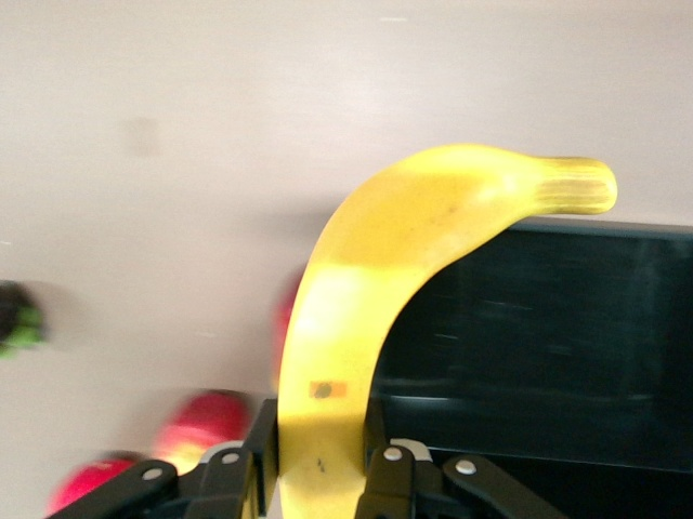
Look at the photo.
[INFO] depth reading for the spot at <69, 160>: 0.341m
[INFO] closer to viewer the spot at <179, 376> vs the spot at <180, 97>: The spot at <180, 97>
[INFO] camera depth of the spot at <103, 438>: 0.416m
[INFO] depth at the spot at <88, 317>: 0.379m
